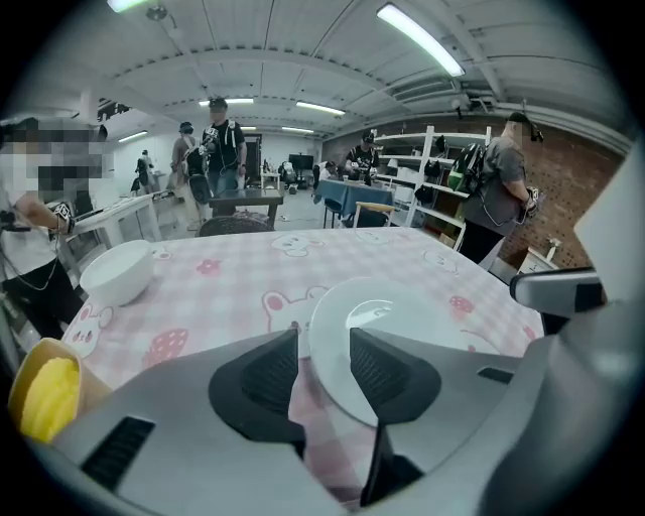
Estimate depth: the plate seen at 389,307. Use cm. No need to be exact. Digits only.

16

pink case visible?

no

